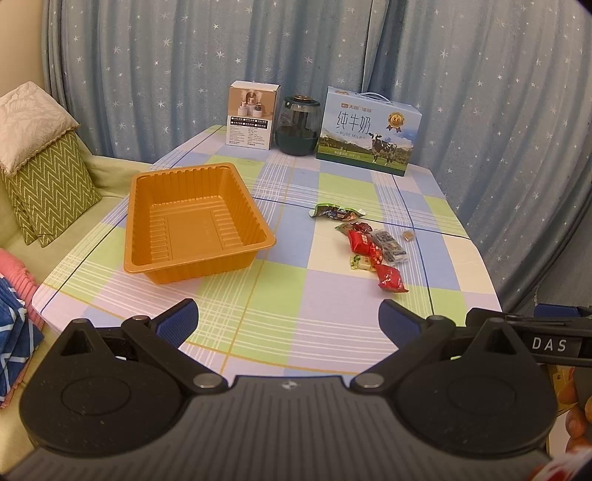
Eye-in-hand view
Would pixel (x=291, y=360) be more than 0.7 m from the camera in this shot?
no
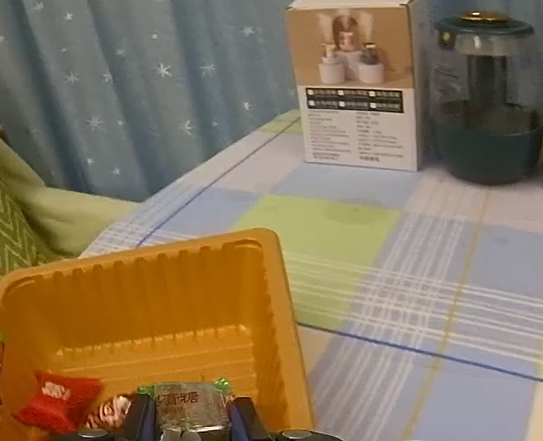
Would pixel (x=281, y=295) be more than 0.76 m from the camera in this shot?
no
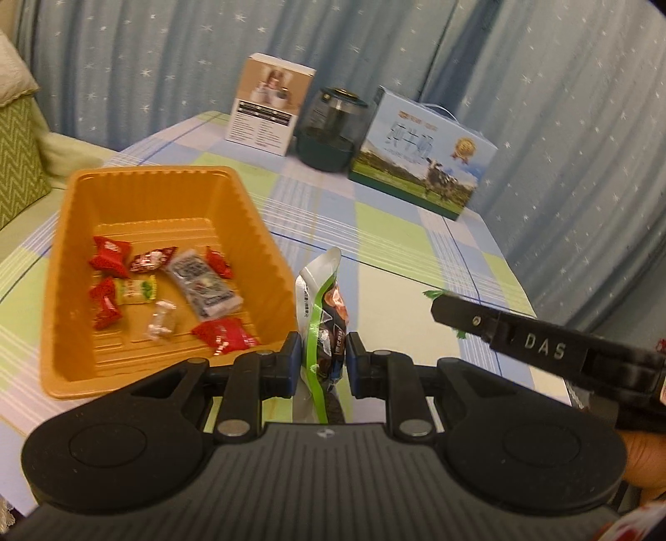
Would pixel (x=415, y=207) be more than 1 m from the camera in this shot?
no
